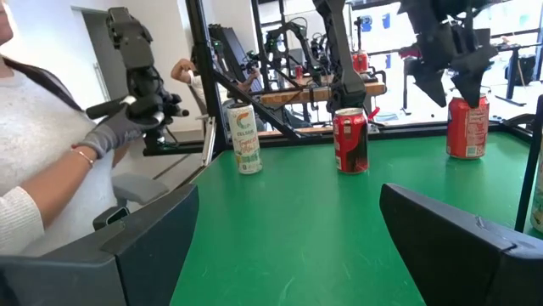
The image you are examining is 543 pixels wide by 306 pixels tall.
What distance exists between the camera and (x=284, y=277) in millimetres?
314

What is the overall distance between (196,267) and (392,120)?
0.656 meters

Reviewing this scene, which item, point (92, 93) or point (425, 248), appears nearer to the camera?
point (425, 248)

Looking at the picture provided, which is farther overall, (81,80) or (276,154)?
(81,80)

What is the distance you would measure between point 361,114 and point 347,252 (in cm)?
28.2

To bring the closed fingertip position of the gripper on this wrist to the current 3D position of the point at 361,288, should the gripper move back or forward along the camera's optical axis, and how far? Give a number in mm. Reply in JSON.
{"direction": "forward", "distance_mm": 177}

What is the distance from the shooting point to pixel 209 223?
44.7cm

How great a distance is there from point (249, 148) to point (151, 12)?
154.70 inches

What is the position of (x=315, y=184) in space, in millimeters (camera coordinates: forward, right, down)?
(528, 85, 60)

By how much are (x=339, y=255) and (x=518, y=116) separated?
60.1 cm

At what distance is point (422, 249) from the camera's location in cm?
8.4

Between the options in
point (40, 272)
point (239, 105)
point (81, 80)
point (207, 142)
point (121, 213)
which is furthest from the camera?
point (81, 80)

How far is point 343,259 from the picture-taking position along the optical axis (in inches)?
12.89

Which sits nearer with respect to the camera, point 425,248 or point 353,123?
point 425,248

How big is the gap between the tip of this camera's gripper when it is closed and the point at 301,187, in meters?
0.419

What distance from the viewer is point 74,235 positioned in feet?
1.518

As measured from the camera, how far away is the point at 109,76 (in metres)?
3.537

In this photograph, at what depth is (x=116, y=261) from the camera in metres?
0.058

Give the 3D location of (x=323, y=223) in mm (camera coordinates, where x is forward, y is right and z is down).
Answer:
(401, 77, 102)

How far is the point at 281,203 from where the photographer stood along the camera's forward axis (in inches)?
18.76

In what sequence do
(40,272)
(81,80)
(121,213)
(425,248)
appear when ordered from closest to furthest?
(40,272) → (425,248) → (121,213) → (81,80)

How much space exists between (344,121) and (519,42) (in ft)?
12.678

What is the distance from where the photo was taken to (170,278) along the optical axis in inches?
3.26

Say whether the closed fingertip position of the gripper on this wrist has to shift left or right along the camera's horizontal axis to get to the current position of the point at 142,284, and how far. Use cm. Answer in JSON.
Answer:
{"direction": "left", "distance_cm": 4.2}

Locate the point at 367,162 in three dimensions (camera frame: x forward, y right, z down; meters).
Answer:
(0.554, 0.195, 0.019)

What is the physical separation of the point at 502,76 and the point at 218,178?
4036mm

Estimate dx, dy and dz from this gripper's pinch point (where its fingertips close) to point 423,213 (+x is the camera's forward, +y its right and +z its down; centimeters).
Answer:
(-2.7, 3.5, 0.0)
